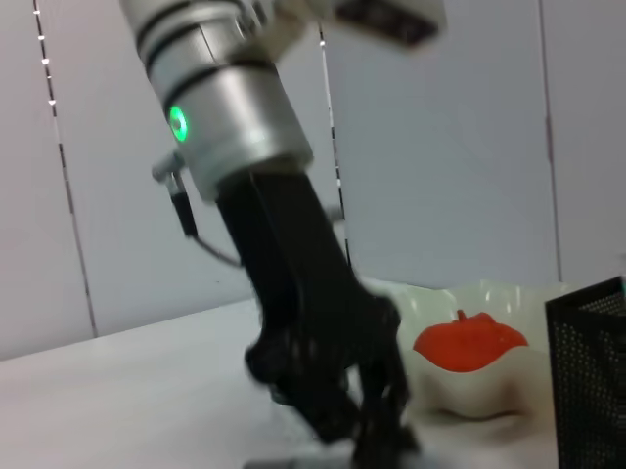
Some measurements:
### Looking at this photo, what's the depth of the surface at <437, 197>?
Options: 5.140 meters | 0.789 meters | 1.474 meters | 2.752 meters
0.789 meters

### From where this photo was taken, how far away is the surface at <37, 439>?
Options: 0.488 meters | 0.256 meters | 1.772 meters | 0.930 meters
0.488 meters

### For my depth test, please say which of the surface at <555, 216> and the surface at <126, 54> is the farther object.
Options: the surface at <555, 216> | the surface at <126, 54>
the surface at <126, 54>

### depth from camera for the surface at <8, 303>
Options: 2.169 meters | 0.771 meters | 1.293 meters | 0.459 meters
0.771 meters

